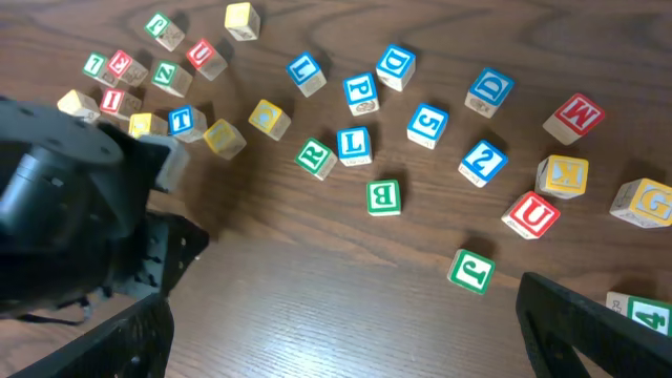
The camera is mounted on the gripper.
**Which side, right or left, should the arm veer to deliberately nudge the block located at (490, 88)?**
Right.

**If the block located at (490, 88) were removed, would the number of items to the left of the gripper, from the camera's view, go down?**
No.

